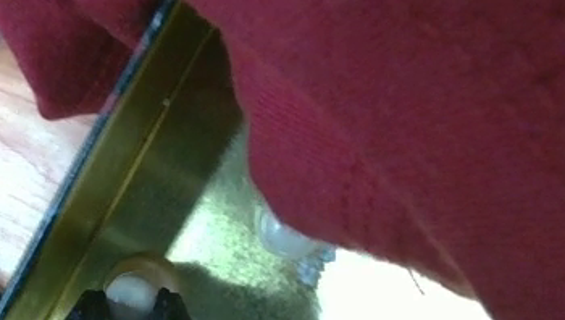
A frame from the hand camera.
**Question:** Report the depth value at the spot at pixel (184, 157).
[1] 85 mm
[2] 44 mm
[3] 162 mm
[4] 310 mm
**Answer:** 3

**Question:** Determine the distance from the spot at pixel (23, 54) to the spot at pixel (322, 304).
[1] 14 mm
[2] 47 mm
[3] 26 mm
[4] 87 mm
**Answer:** 4

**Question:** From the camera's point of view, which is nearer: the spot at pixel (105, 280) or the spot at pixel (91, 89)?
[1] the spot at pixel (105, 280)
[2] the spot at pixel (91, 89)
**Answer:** 2

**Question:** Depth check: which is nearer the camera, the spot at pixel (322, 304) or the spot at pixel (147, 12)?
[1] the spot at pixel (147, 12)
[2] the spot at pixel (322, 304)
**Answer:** 1

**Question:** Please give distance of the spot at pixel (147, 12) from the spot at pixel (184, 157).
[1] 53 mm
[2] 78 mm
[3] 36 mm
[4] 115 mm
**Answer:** 1

